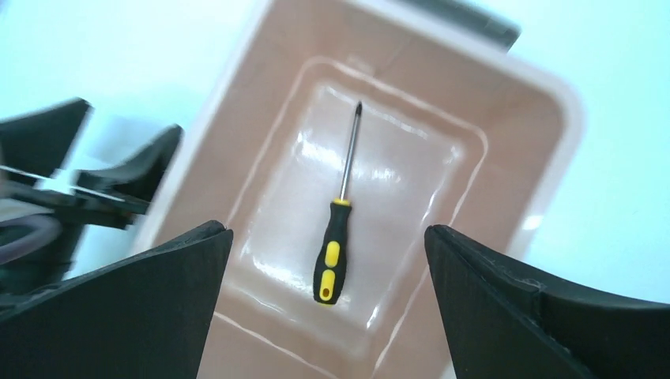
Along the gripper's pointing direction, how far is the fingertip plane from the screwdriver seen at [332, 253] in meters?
0.078 m forward.

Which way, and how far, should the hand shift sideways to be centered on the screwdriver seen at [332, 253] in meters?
Around 0.002 m to the right.

